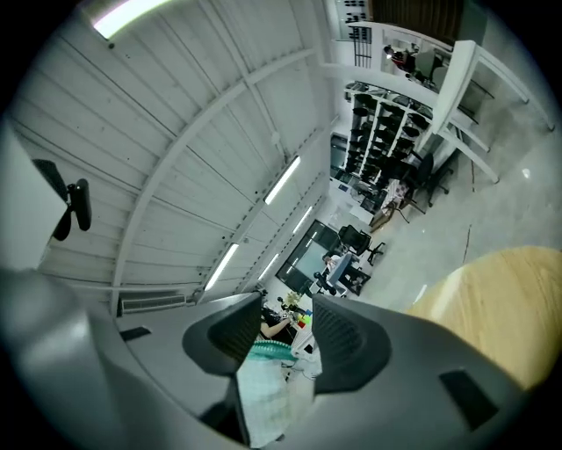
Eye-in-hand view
[request] Compute the depth of the spot at (280, 214) in camera coordinates. In feet, please.
[reply] 13.5 ft.
[request] Is it the case that the spot at (202, 290) lies farther from the camera than the spot at (320, 175)? Answer yes or no.
[reply] No.
[request] need distance the spot at (280, 214) to the spot at (320, 175)
In feet, please.
[reply] 7.1 ft.
[request] Tell me the distance from the viewpoint to the spot at (353, 116). In feet, please.
[reply] 5.7 ft.
[request] Check whether the spot at (303, 235) lies at a greater depth than the spot at (221, 242). Answer yes or no.
[reply] Yes.
[request] What's the camera depth reading for the spot at (299, 179)? In feet, please.
[reply] 12.5 ft.
